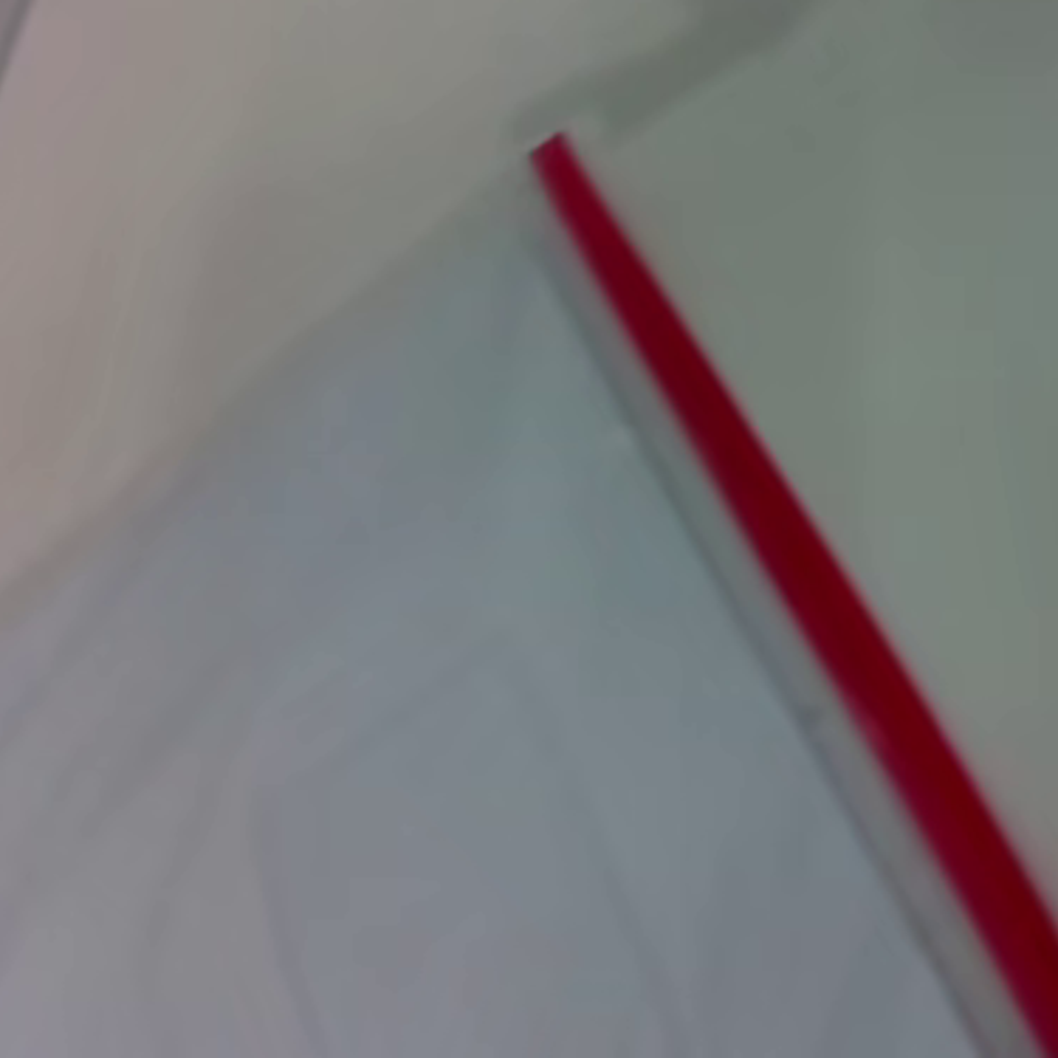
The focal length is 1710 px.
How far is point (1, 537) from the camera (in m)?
0.444
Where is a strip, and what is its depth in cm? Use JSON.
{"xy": [1045, 974], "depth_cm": 24.6}
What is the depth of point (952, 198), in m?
0.317
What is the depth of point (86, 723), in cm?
39.1
